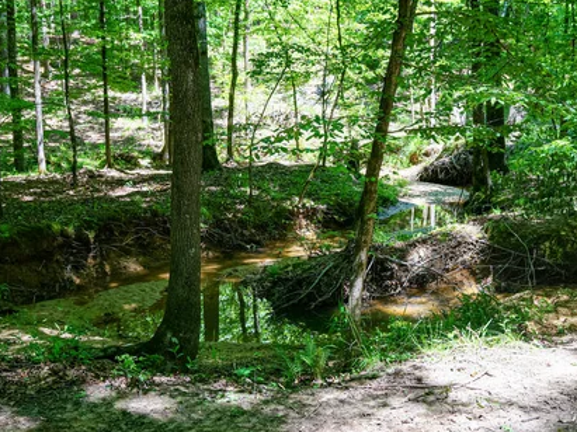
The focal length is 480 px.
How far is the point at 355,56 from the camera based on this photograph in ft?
18.6

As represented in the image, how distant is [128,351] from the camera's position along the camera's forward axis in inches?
191

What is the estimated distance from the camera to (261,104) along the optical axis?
2566 centimetres

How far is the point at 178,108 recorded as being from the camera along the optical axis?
4377mm

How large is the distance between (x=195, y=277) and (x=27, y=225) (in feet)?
17.3

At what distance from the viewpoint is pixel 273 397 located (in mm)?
3918

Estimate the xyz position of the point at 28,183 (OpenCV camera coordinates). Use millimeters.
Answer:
(-6853, -882, 13325)

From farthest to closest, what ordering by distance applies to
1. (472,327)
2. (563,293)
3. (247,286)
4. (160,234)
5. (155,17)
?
(155,17)
(160,234)
(247,286)
(563,293)
(472,327)

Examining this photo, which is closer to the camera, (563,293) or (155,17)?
(563,293)

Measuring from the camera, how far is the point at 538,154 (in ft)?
25.9

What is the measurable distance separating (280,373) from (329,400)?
949 mm

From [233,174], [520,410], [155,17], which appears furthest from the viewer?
[155,17]

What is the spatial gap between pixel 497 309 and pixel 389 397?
2509mm

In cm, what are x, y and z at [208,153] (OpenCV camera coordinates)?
(-240, -190, 1479)

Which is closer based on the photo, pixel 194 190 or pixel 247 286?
pixel 194 190

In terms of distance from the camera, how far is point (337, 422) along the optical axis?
331cm

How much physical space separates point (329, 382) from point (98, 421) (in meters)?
1.82

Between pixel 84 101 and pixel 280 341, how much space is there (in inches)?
1042

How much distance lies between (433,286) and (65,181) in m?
10.1

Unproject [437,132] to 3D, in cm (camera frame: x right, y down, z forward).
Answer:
(162, -91, 509)

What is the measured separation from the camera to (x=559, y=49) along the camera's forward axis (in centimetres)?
528

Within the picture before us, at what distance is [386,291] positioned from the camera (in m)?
8.14

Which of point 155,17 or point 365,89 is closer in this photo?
point 365,89
